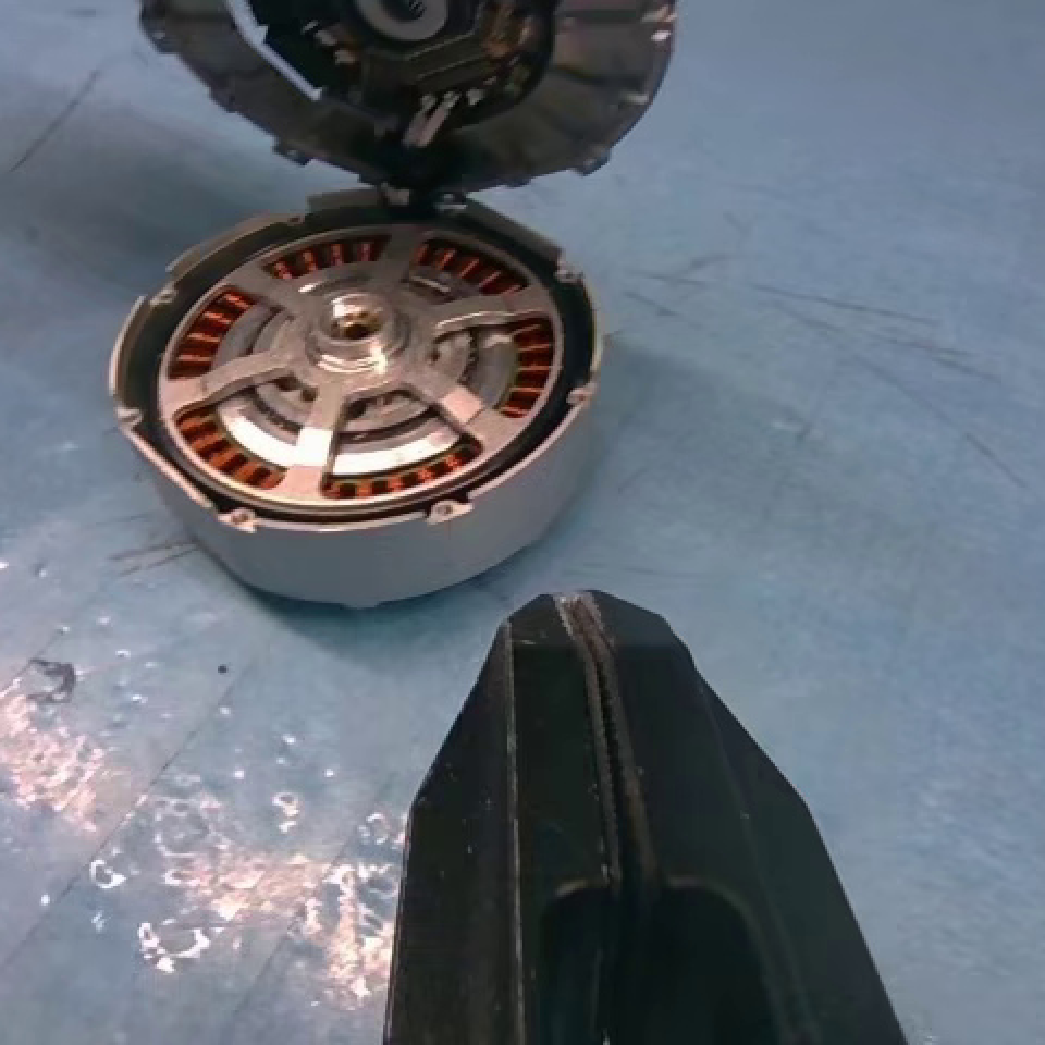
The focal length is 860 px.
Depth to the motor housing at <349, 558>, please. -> 0.149 m
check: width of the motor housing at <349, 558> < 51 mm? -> no
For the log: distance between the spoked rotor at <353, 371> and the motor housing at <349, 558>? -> 0.042 m
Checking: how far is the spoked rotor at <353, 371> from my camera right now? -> 0.169 m
